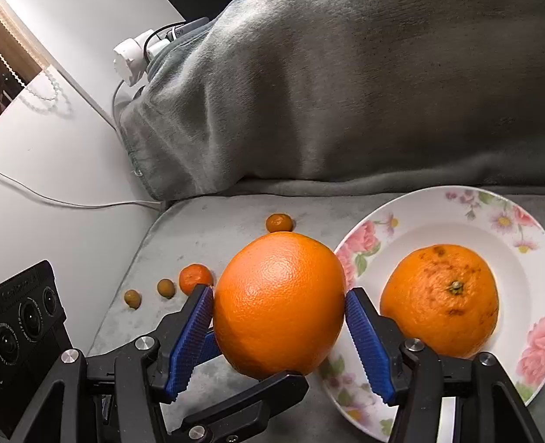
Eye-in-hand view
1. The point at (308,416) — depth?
The depth is 158 mm.
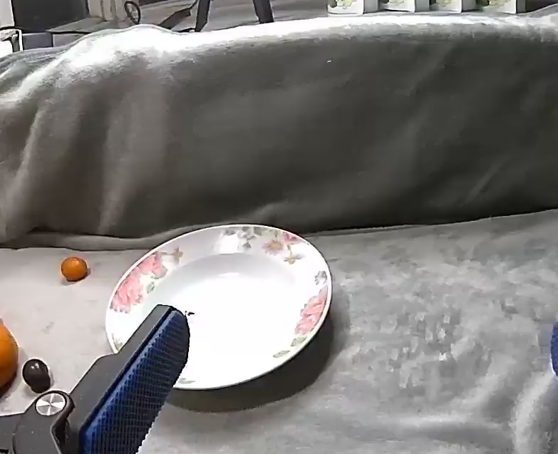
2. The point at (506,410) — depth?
The depth is 225 mm.
